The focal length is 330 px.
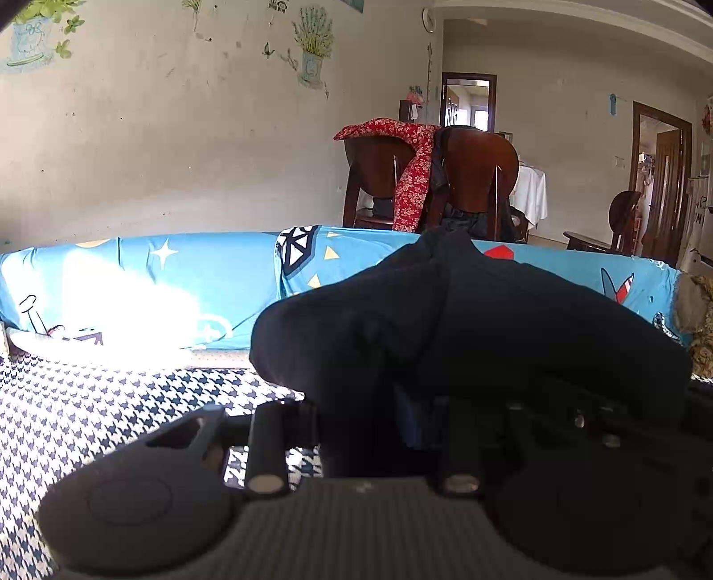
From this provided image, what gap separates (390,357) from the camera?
5.81 inches

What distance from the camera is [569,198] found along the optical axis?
2979 millimetres

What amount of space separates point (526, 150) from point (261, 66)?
3.16 m

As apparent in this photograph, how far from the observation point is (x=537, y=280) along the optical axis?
5.97 inches

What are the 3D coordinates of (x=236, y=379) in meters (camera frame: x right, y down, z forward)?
(-0.167, 0.094, 0.410)

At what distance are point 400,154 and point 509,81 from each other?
2.95 meters

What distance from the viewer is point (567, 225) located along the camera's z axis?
10.087 feet

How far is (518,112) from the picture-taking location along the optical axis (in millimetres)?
2973

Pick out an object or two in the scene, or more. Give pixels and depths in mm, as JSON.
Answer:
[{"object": "houndstooth bed cover", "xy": [89, 402], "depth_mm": 316}]

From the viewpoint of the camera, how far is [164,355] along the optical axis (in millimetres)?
425

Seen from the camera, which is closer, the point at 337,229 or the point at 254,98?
the point at 337,229

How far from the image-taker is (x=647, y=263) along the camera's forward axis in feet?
1.86

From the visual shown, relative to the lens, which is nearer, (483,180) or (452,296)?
(452,296)

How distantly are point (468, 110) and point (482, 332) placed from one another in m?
4.44

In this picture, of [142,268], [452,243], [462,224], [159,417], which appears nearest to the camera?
[452,243]

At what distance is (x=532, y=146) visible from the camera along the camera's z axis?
3.03 m

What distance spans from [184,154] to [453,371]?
1082 millimetres

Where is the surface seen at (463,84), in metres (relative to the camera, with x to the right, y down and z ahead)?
(1.209, -2.721, 3.239)
